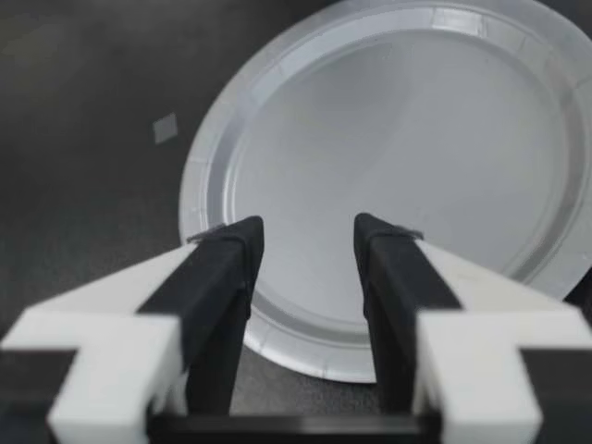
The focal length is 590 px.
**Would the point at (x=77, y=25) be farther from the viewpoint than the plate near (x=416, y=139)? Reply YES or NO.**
YES.

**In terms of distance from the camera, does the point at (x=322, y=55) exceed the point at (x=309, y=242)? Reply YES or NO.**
YES.

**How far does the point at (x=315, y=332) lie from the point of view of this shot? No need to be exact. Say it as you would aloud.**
Thirty-one centimetres.

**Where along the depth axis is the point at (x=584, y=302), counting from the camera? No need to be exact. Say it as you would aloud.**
Twenty-eight centimetres.

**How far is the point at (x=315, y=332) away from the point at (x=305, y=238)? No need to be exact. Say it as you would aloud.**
Six centimetres.

